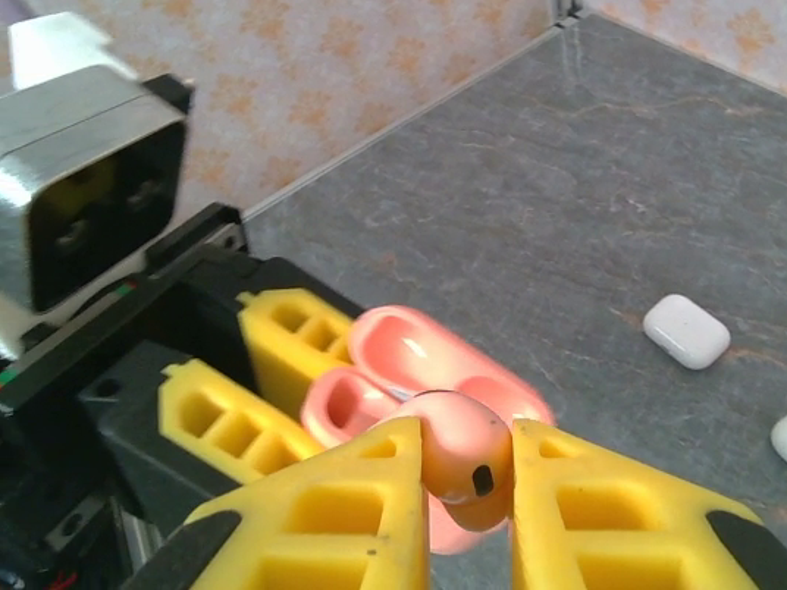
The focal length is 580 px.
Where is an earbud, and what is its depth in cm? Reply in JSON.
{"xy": [467, 439], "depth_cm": 8.2}
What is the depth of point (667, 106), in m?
0.630
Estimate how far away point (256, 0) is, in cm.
61.1
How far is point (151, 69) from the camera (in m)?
0.589
